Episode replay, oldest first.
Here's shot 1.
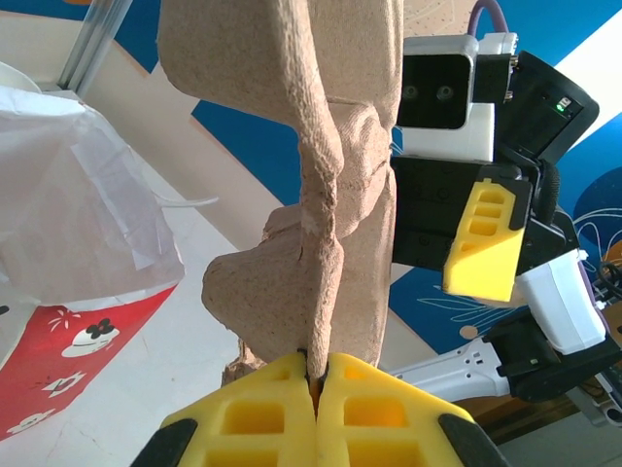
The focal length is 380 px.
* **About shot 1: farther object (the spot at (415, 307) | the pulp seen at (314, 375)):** spot at (415, 307)
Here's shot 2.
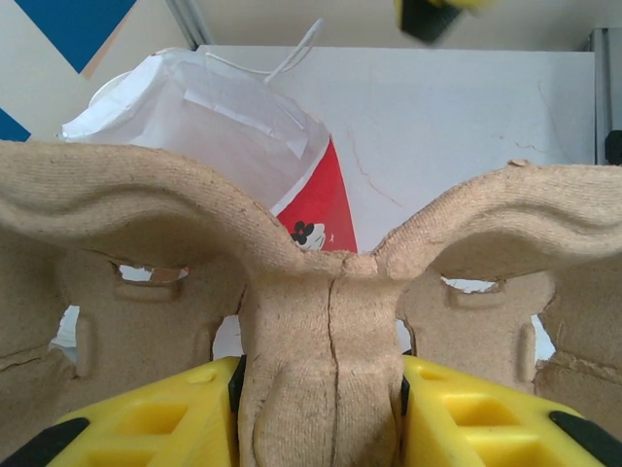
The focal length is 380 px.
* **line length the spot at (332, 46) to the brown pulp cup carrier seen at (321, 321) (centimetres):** 78.1
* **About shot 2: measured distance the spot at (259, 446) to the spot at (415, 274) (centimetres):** 4.2
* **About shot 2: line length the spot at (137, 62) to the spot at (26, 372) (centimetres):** 73.2
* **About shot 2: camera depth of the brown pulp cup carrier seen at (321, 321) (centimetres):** 7.1
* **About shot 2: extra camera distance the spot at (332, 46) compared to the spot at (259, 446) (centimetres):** 68.2
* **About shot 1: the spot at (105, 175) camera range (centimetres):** 35.9
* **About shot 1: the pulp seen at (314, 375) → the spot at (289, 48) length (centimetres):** 6.2
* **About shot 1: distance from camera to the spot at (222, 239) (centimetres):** 79.1
